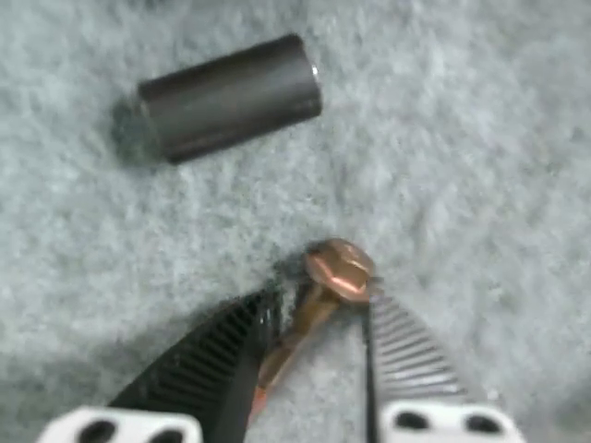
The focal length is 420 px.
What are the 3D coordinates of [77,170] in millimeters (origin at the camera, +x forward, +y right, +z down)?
(89, -46, -11)

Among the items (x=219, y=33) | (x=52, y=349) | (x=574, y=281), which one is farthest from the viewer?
(x=574, y=281)

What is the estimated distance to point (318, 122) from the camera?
0.307 feet

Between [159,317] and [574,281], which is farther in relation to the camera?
[574,281]

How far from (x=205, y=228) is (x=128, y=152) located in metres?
0.024

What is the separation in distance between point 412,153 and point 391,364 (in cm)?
4.9

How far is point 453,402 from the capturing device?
78 mm

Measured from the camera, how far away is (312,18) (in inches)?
3.31

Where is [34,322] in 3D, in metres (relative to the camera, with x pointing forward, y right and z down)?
(0.103, -0.064, 0.025)

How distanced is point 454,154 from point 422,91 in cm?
1.9

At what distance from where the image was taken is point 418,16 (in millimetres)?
88

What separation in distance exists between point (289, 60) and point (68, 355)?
0.092m

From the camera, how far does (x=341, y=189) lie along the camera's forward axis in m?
0.102

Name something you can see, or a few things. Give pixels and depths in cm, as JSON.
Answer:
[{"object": "copper bolt", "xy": [337, 269], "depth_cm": 10.6}, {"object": "black sleeve", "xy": [232, 97], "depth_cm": 8.6}]

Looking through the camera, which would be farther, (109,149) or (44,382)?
(44,382)

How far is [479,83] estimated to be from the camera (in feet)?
0.317

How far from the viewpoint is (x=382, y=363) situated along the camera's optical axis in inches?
3.45

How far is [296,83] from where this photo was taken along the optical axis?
0.287 feet
